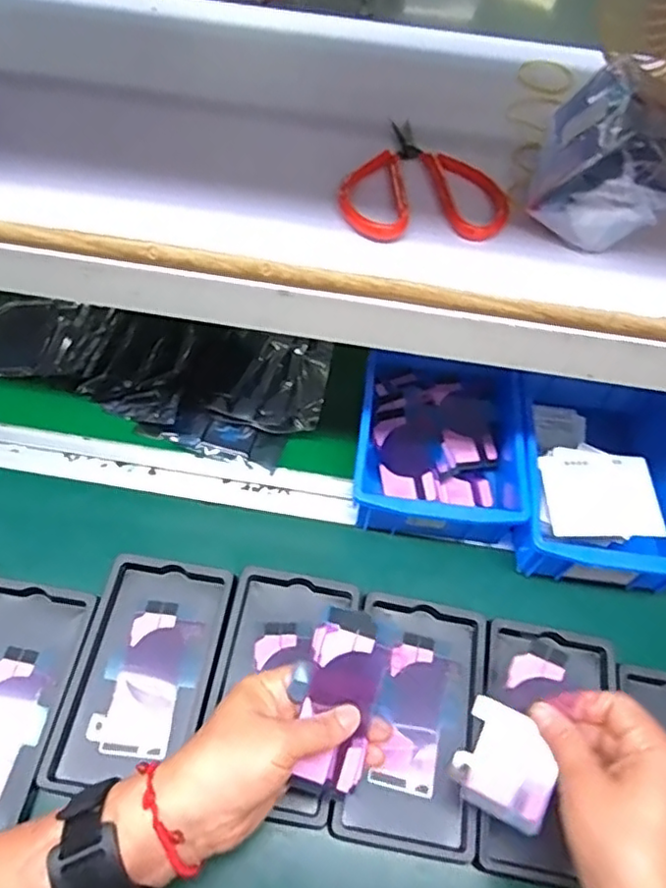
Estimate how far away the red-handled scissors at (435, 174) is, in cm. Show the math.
Edges: (336, 197), (508, 198)
Physical size parallel to the image plane ≈ 10.9 cm
Size in the image = √((508 − 336)² + (198 − 197)²) = 172 px
Focal length ≈ 620 px
Distance from the camera = focal length × physical size ÷ size in the image = 620 × 10.9 ÷ 172 = 39.3 cm
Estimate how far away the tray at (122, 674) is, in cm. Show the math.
Edges: (154, 559), (69, 793)
Physical size parallel to the image plane ≈ 17.6 cm
Size in the image = √((154 − 69)² + (793 − 559)²) = 249 px
Distance from the camera = focal length × physical size ÷ size in the image = 620 × 17.6 ÷ 249 = 43.8 cm
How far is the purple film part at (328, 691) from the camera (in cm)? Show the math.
Edges: (364, 612), (314, 790)
Physical size parallel to the image plane ≈ 11.3 cm
Size in the image = √((364 − 314)² + (790 − 612)²) = 185 px
Distance from the camera = focal length × physical size ÷ size in the image = 620 × 11.3 ÷ 185 = 37.9 cm
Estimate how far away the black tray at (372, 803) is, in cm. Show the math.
Edges: (434, 603), (398, 851)
Physical size parallel to the image plane ≈ 17.6 cm
Size in the image = √((434 − 398)² + (851 − 603)²) = 251 px
Distance from the camera = focal length × physical size ÷ size in the image = 620 × 17.6 ÷ 251 = 43.5 cm
